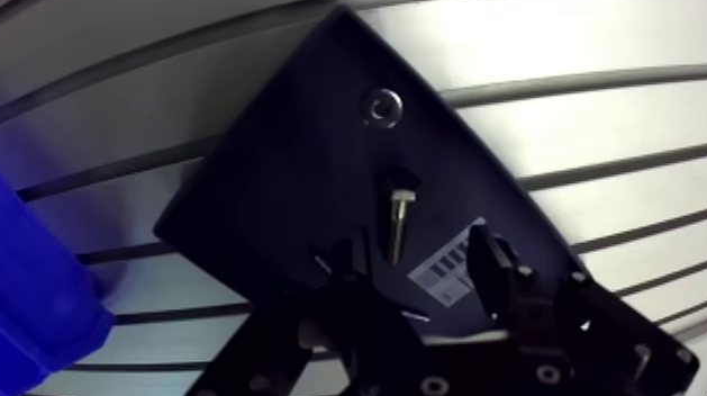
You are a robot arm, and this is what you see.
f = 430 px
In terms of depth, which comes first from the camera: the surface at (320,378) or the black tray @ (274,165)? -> The black tray @ (274,165)
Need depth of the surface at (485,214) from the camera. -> 20.5 cm
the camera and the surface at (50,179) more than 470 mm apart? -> No
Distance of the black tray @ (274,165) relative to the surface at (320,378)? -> 16.1 cm
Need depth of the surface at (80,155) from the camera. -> 19.0 cm
